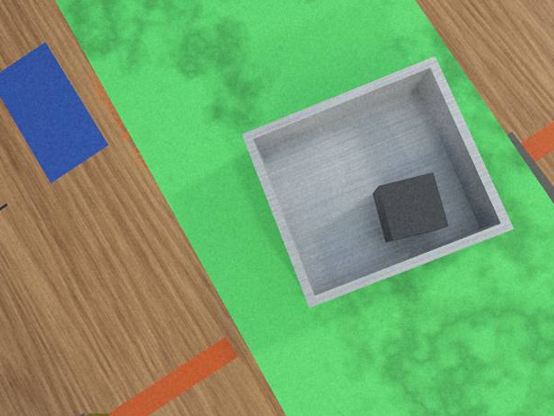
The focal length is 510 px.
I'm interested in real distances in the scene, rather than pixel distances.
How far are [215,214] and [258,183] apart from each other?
3.5 centimetres

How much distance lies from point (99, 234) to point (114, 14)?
0.515 feet

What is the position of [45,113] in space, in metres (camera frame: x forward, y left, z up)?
(0.362, 0.164, 0.067)

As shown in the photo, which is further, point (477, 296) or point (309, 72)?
point (309, 72)

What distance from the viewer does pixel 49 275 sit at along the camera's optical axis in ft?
1.15

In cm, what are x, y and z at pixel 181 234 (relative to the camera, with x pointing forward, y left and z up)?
(34.5, 6.4, -1.8)

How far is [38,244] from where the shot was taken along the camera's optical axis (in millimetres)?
352

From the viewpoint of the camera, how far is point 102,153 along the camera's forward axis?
35.6 centimetres

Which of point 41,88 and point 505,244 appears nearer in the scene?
point 505,244

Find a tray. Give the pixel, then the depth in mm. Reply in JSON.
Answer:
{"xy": [363, 155], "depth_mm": 337}

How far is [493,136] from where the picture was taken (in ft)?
1.10

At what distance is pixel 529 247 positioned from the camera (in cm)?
32.6

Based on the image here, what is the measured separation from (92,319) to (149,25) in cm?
20.8

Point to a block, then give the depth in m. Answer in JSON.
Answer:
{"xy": [409, 207], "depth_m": 0.299}

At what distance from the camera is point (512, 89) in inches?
13.32

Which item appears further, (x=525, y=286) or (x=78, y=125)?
(x=78, y=125)

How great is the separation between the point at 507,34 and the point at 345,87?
0.368ft

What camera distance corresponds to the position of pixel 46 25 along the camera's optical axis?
0.37m

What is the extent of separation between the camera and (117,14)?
36.5 centimetres
